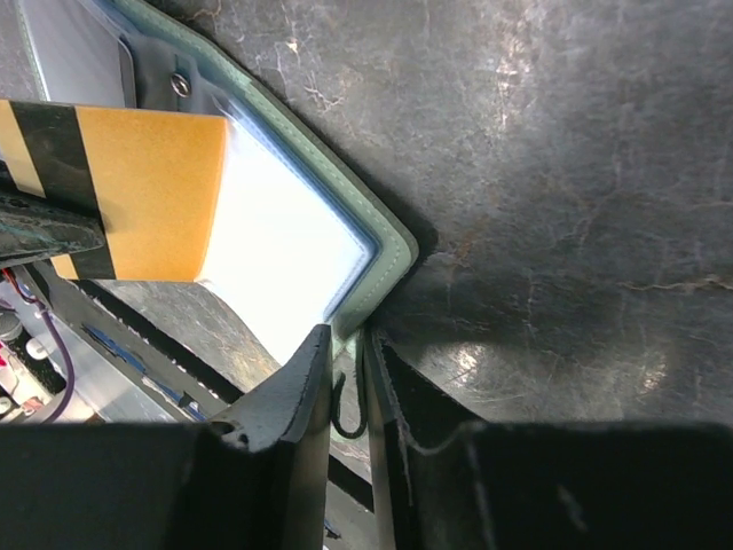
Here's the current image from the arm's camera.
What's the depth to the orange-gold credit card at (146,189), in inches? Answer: Depth: 5 inches.
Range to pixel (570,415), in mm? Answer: Roughly 118 millimeters.
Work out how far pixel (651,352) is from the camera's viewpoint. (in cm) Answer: 9 centimeters, roughly.
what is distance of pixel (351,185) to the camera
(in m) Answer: The camera is 0.11 meters from pixel (351,185).
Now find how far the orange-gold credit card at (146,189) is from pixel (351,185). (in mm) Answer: I get 64 millimeters.
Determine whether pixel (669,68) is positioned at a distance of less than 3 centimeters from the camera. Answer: nope
